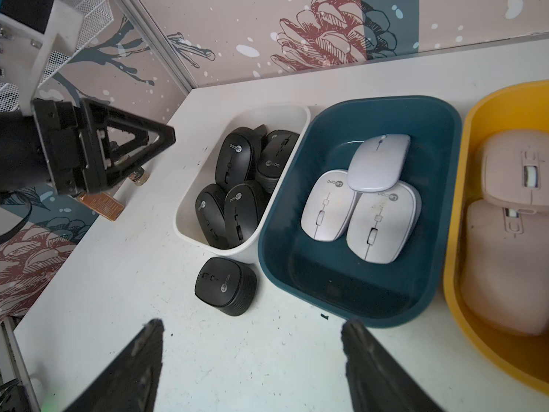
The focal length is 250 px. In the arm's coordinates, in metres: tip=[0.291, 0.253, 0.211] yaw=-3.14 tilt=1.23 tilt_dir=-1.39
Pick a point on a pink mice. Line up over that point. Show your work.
Pink mice: at (510, 270)
Spot straight below the gripper: (352, 386)
Error right in the picture ≈ 0.142 m
Error up in the picture ≈ 0.061 m
Picture right, in the arm's axes = (cos(yaw), sin(yaw)) = (cos(-3.14), sin(-3.14)) = (-1.000, -0.002)
Picture up, in the arm's axes = (-sin(yaw), cos(yaw)) = (0.002, -1.000)
Move = error right · picture right + error up · picture up = 0.142 · (-1.000, -0.002) + 0.061 · (0.002, -1.000) = (-0.142, -0.061) m
Goal = tip + move = (0.291, 0.253) + (-0.142, -0.061) = (0.149, 0.192) m
Length of the move = √((-0.142)² + (-0.061)²) = 0.155 m
Already lined up (within 0.02 m)? 0.155 ≥ 0.02, so no
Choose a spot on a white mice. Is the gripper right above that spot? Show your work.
White mice: at (380, 220)
Spot straight below the gripper: (352, 386)
Error right in the picture ≈ 0.067 m
Error up in the picture ≈ 0.128 m
Picture right, in the arm's axes = (cos(yaw), sin(yaw)) = (cos(-3.14), sin(-3.14)) = (-1.000, -0.002)
Picture up, in the arm's axes = (-sin(yaw), cos(yaw)) = (0.002, -1.000)
Move = error right · picture right + error up · picture up = 0.067 · (-1.000, -0.002) + 0.128 · (0.002, -1.000) = (-0.067, -0.128) m
Goal = tip + move = (0.291, 0.253) + (-0.067, -0.128) = (0.224, 0.125) m
Length of the move = √((-0.067)² + (-0.128)²) = 0.144 m
Lined up (within 0.02 m)? 0.144 ≥ 0.02, so no
